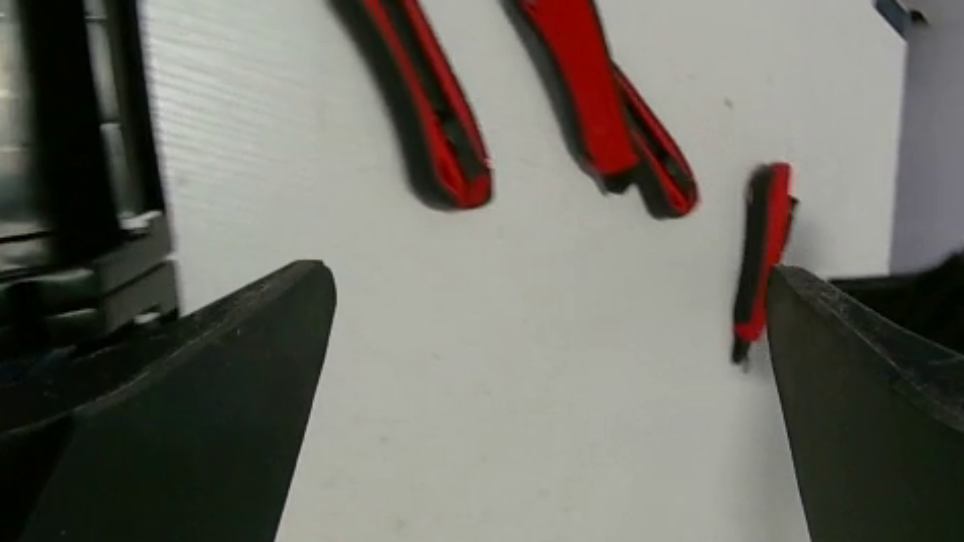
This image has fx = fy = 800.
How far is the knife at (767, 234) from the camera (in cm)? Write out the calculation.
Real size ≈ 14.1 cm
Edge pixels: (754, 342), (776, 162)
Size in pixels = √((776 − 754)² + (342 − 162)²) = 181 px
Distance = focal length × real size / size in pixels = 800 × 14.1 / 181 = 62.3 cm
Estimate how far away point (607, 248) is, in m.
0.492
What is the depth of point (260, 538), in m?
0.120
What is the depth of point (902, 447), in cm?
8.8
